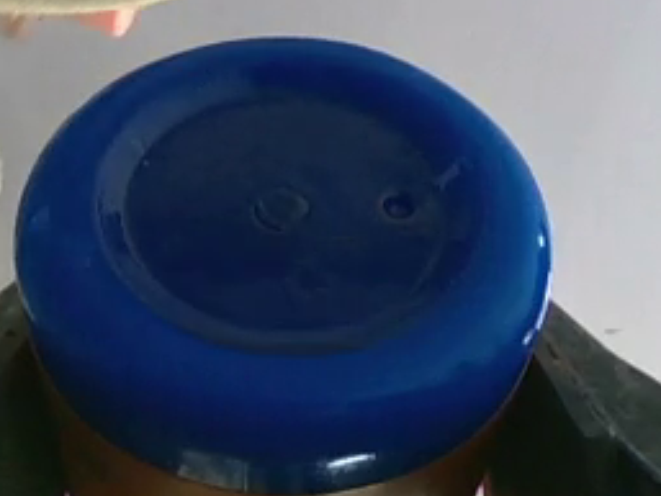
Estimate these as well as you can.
> The spot at 459,389 is how far from the camera, in inches?
4
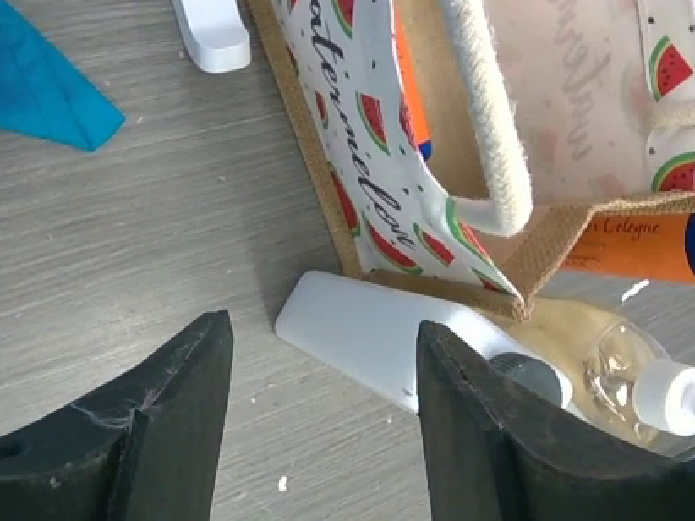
> The spot at 626,352 is how far from the camera, in inches?
12
